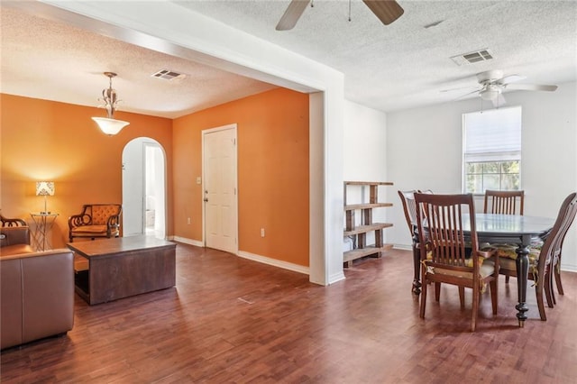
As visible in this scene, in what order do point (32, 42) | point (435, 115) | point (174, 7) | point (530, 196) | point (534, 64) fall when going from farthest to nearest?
1. point (435, 115)
2. point (530, 196)
3. point (534, 64)
4. point (32, 42)
5. point (174, 7)

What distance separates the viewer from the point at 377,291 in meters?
3.55

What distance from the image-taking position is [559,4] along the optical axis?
97.6 inches

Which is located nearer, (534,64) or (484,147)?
(534,64)

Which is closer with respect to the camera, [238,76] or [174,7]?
[174,7]

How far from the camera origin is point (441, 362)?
2.12 m

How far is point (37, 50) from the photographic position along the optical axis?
3.36 meters

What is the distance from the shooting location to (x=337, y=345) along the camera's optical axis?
236 cm

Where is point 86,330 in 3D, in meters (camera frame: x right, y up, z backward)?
(-1.64, -1.12, -2.63)

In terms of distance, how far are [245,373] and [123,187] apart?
19.6 ft

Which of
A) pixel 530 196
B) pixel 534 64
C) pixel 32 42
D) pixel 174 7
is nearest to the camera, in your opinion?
pixel 174 7

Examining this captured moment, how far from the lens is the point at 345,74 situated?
160 inches

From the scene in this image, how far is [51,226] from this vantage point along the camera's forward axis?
209 inches

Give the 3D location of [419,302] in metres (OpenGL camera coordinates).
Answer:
(1.29, -1.09, -3.20)

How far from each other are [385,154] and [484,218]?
2.75 metres

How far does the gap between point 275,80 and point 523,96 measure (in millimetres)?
3725

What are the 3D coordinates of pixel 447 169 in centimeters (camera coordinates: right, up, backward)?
(266, 37, -543)

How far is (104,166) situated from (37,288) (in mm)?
4033

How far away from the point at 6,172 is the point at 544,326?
6.89m

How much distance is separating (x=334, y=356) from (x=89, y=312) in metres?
2.30

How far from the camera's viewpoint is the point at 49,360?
2170mm

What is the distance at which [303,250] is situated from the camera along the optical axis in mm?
4332

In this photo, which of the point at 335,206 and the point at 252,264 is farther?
the point at 252,264
